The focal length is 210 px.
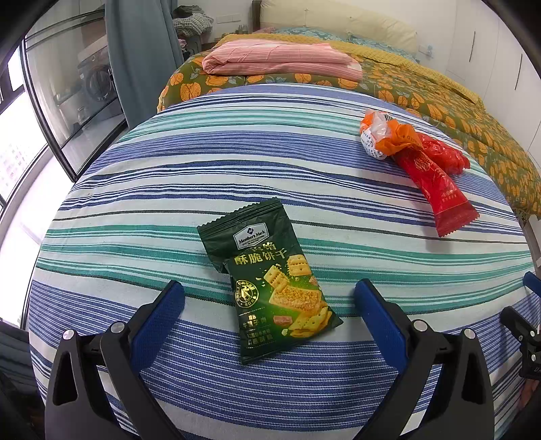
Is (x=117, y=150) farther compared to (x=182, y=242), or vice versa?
(x=117, y=150)

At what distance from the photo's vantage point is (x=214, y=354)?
0.302 ft

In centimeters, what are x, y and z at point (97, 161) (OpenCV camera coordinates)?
(-23.7, -9.0, 20.1)

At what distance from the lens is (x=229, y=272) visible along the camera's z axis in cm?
10.1

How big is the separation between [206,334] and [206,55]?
21.66 inches

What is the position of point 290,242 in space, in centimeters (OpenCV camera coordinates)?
(1.2, 0.8, 11.9)

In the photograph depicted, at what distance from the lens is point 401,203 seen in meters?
0.153

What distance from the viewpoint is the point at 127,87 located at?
3.131 feet

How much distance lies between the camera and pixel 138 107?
1122mm

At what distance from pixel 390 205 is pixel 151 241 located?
0.188m

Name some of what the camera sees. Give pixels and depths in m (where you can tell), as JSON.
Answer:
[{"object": "folded pink sheet", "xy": [280, 60], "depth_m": 0.326}, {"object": "grey-blue curtain", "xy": [141, 50]}, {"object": "washing machine", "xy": [97, 84]}, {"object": "green cracker packet", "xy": [270, 284], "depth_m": 0.098}]

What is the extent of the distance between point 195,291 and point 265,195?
3.34 inches

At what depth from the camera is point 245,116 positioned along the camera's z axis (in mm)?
237

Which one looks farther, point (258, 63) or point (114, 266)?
point (258, 63)

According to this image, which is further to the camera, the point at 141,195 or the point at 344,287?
the point at 141,195

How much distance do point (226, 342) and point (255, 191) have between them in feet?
0.353

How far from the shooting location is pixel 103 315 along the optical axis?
3.81 inches

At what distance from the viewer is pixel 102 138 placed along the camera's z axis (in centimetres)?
109.9
